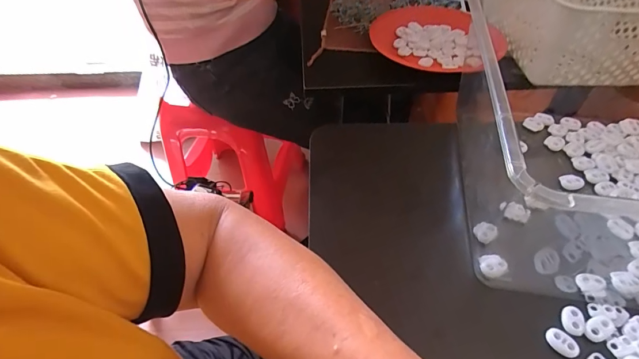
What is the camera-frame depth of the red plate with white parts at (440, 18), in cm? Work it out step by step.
Opposite edges: (369, 28), (507, 50)
Real size across the view ~ 22.6 cm
Apparent size = sqrt((507 - 369)**2 + (50 - 28)**2) = 140 px
Focal length ~ 360 px
Distance from the camera = focal length * real size / apparent size = 360 * 22.6 / 140 = 58.1 cm
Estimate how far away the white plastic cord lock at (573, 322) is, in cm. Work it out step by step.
Opposite edges: (573, 306), (573, 335)
Real size across the view ~ 2.3 cm
Apparent size = 335 - 306 = 29 px
Distance from the camera = focal length * real size / apparent size = 360 * 2.3 / 29 = 28.6 cm
